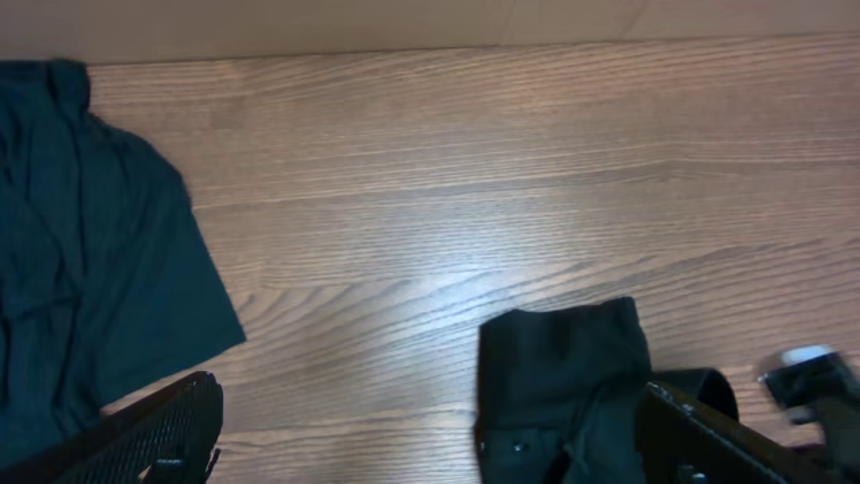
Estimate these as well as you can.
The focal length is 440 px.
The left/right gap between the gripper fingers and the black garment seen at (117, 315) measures 28 centimetres to the left.
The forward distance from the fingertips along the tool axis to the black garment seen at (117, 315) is 25 centimetres.
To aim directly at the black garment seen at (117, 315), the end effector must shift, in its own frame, down.
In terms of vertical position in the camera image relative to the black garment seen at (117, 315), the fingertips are further down.
